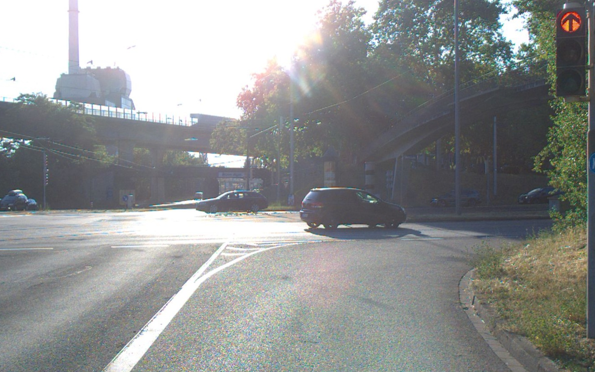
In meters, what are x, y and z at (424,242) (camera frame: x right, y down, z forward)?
(3.61, 1.53, 20.87)

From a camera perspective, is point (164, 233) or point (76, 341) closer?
point (76, 341)

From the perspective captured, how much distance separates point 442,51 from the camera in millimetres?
73043

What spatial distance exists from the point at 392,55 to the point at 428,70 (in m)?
3.92

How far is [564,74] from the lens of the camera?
6.88 metres

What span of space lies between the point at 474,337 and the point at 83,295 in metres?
5.86

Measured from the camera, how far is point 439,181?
75740 millimetres

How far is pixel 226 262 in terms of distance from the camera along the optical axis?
15.1m

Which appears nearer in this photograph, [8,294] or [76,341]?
[76,341]

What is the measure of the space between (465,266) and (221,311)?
714 centimetres

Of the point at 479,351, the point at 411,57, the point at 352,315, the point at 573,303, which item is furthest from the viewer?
the point at 411,57

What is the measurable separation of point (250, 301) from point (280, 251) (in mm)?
7652

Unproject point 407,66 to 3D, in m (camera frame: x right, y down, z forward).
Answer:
(10.96, -11.37, 73.15)

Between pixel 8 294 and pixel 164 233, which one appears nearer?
pixel 8 294

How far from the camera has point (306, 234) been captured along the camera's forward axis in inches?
948

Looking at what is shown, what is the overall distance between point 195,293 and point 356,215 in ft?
55.1

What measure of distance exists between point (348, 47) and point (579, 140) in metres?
65.0

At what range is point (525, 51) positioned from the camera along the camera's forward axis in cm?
7886

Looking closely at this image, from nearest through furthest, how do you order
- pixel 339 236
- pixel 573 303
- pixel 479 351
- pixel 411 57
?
pixel 479 351
pixel 573 303
pixel 339 236
pixel 411 57

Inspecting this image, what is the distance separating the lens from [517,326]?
24.7ft

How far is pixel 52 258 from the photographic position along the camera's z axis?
627 inches

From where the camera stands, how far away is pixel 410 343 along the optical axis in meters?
7.45

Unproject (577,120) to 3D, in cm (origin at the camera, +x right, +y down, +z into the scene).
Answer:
(465, -103, 1214)
